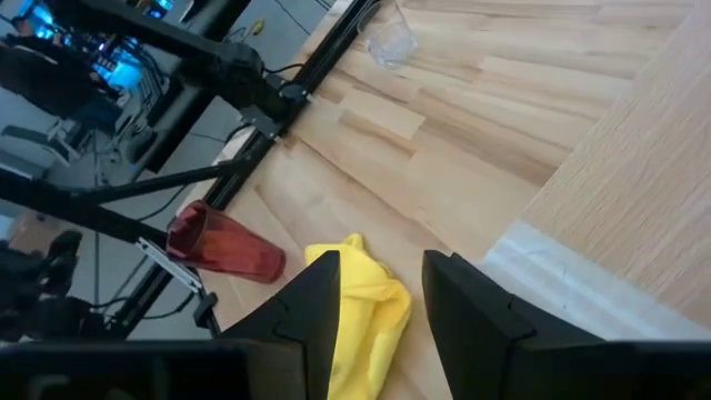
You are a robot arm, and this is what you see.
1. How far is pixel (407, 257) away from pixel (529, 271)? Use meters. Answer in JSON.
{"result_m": 0.234}
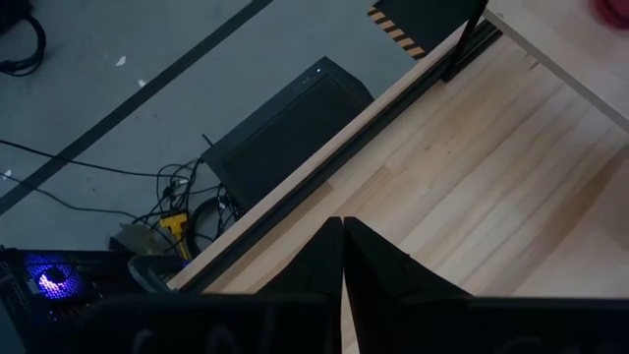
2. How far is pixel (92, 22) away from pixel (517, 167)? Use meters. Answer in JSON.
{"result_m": 2.015}
